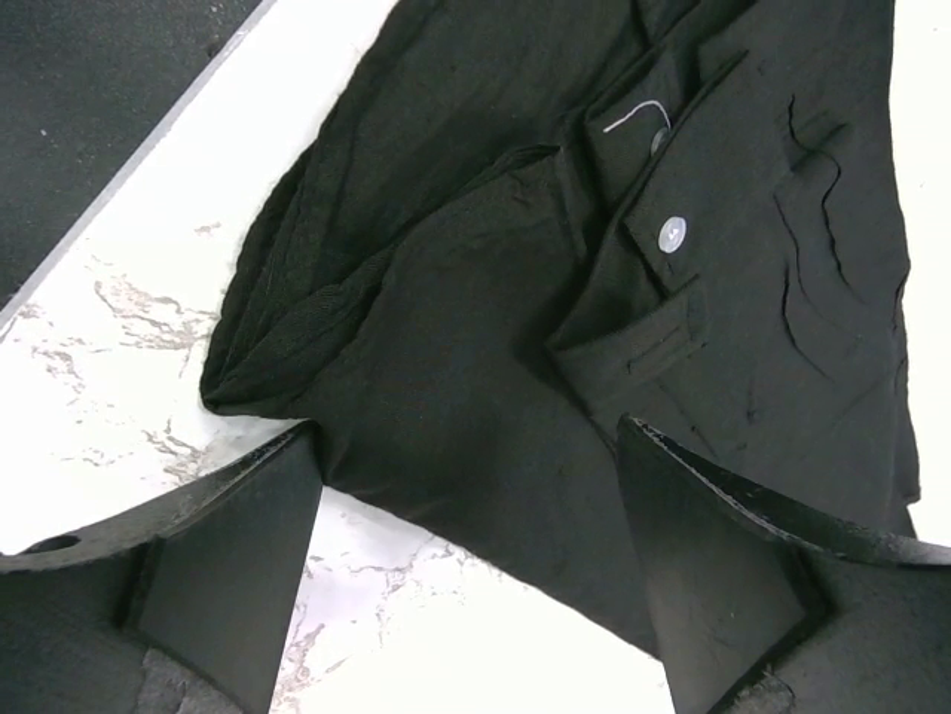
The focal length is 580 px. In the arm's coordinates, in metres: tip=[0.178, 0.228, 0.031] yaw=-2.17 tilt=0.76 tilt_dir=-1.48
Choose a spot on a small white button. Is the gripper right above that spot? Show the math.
Small white button: at (672, 237)
Spot straight below the gripper: (420, 407)
Error right in the image ≈ 0.087 m
Error up in the image ≈ 0.039 m
Image right, in the arm's axes = (cos(yaw), sin(yaw)) = (cos(-2.17), sin(-2.17)) = (-0.564, -0.826)
Image up, in the arm's axes = (-sin(yaw), cos(yaw)) = (0.826, -0.564)
Move = error right * image right + error up * image up = 0.087 * (-0.564, -0.826) + 0.039 * (0.826, -0.564) = (-0.017, -0.094) m
Goal = tip + move = (0.178, 0.228) + (-0.017, -0.094) = (0.161, 0.134) m
Length of the move = sqrt((-0.017)^2 + (-0.094)^2) = 0.096 m
Lined up (within 0.02 m)? 0.096 >= 0.02, so no
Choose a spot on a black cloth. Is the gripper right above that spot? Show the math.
Black cloth: at (456, 293)
Spot straight below the gripper: (420, 407)
Error right in the image ≈ 0.012 m
Error up in the image ≈ 0.031 m
Image right, in the arm's axes = (cos(yaw), sin(yaw)) = (cos(-2.17), sin(-2.17)) = (-0.564, -0.826)
Image up, in the arm's axes = (-sin(yaw), cos(yaw)) = (0.826, -0.564)
Move = error right * image right + error up * image up = 0.012 * (-0.564, -0.826) + 0.031 * (0.826, -0.564) = (0.019, -0.027) m
Goal = tip + move = (0.178, 0.228) + (0.019, -0.027) = (0.197, 0.201) m
Length of the move = sqrt(0.019^2 + (-0.027)^2) = 0.033 m
Lined up (within 0.02 m)? 0.033 >= 0.02, so no
